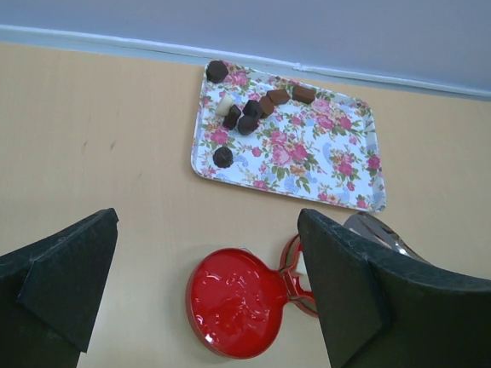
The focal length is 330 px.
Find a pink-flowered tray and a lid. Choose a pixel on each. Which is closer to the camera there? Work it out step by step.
Pink-flowered tray: at (315, 152), depth ~ 50.7 cm
Lid: at (236, 296), depth ~ 35.6 cm
Depths: 35.6 < 50.7
Closer: lid
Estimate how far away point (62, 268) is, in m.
0.10
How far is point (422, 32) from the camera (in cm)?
56.2
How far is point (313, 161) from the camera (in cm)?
49.8
